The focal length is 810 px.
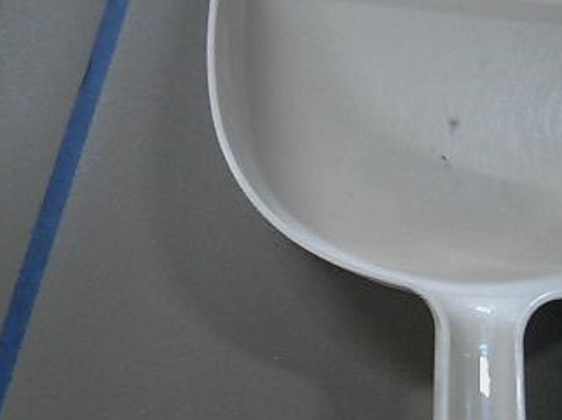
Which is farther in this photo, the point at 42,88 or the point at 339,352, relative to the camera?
the point at 42,88

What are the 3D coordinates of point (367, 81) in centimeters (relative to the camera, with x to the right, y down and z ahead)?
(3.9, -5.8, 36.6)

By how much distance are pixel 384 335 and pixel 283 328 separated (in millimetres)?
43

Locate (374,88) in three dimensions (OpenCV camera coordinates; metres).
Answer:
(0.042, -0.055, 0.365)

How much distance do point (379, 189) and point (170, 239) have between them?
0.093 meters

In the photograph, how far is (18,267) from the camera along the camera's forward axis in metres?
0.349

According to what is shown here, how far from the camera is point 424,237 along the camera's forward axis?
0.348 metres

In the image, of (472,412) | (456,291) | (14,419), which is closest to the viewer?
(472,412)

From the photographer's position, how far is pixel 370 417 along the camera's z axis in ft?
1.083

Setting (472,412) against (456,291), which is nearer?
(472,412)

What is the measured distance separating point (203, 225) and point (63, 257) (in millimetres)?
60

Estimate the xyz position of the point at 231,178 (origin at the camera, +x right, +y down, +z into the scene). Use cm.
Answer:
(-2.1, -1.4, 35.6)

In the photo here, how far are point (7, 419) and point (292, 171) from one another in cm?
15.6

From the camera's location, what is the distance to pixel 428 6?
374 millimetres

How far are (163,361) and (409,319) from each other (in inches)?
4.11

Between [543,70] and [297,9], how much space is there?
11.5cm

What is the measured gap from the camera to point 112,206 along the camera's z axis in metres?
0.354

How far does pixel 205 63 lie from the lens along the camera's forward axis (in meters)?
0.370

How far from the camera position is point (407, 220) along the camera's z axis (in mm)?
350

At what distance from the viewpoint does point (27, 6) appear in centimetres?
37.9

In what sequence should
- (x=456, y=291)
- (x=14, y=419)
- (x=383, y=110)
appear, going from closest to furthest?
(x=456, y=291) → (x=14, y=419) → (x=383, y=110)

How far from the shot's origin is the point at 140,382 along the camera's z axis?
1.101 feet
